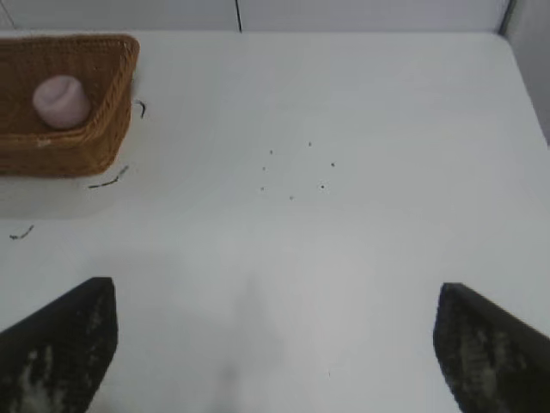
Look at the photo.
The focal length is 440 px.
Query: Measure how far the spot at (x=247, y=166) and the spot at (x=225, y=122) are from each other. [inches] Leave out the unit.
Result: 3.3
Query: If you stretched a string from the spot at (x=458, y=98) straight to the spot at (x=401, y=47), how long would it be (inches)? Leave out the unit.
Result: 5.2
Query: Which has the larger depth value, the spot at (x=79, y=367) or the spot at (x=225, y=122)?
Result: spot at (x=225, y=122)
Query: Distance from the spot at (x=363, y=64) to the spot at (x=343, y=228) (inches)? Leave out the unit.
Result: 11.5
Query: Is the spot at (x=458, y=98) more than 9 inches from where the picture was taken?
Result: Yes
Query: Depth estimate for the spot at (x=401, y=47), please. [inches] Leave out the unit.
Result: 25.5
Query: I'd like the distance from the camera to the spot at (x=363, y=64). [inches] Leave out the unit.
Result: 24.6
